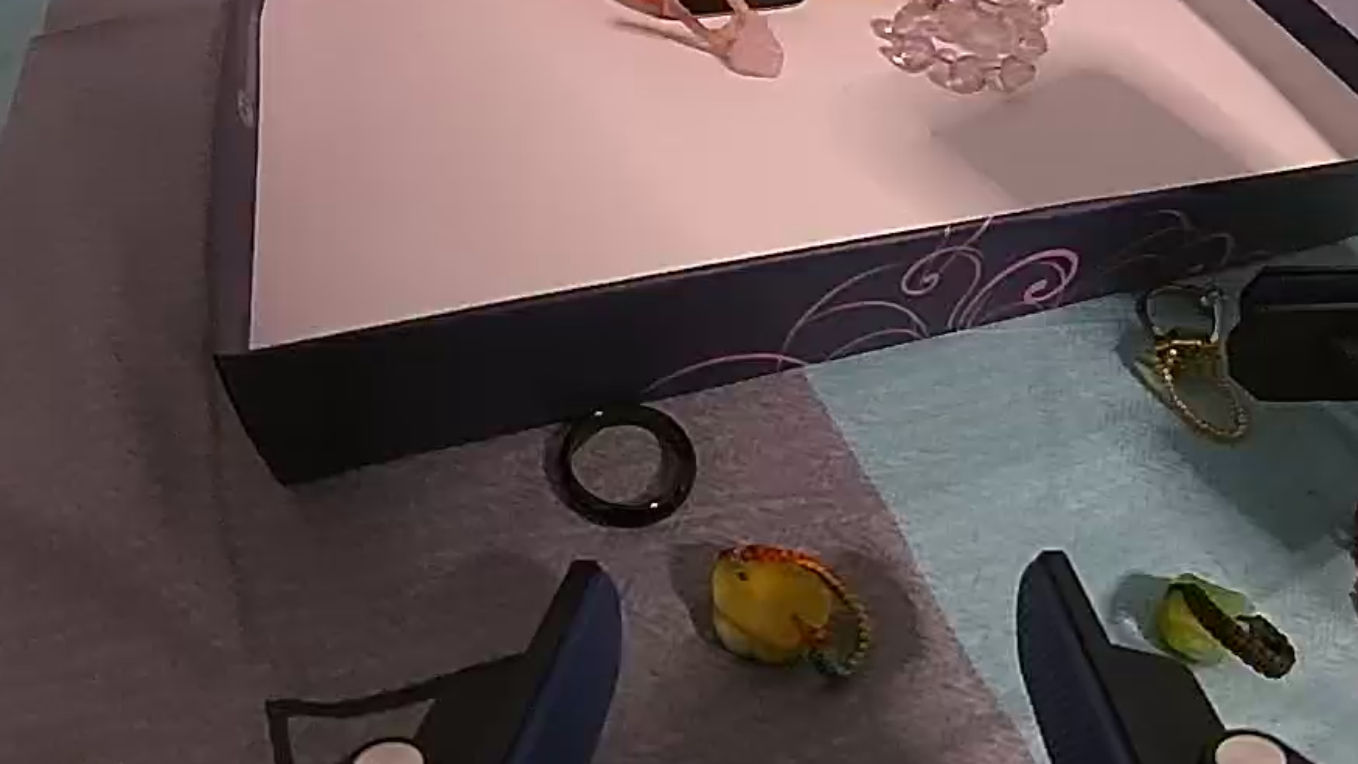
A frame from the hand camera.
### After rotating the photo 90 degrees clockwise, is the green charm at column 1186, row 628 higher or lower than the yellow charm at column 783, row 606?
lower

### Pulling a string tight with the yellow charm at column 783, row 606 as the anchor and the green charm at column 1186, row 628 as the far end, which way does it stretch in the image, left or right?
right

